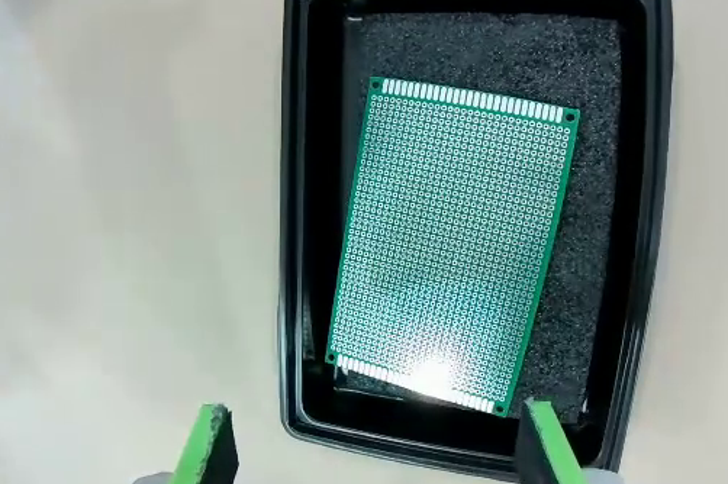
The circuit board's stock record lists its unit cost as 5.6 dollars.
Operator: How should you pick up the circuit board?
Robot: Grip it gently by its edges so that it doesn't bend or get scratched.
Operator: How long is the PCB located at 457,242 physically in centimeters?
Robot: around 12.2 cm
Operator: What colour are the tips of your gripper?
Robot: They are bright green and black.
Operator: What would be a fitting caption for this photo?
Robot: Perfboard in a foam-lined tray
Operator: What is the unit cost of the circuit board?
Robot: 5.6 dollars
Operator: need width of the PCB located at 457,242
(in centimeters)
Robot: around 7.9 cm
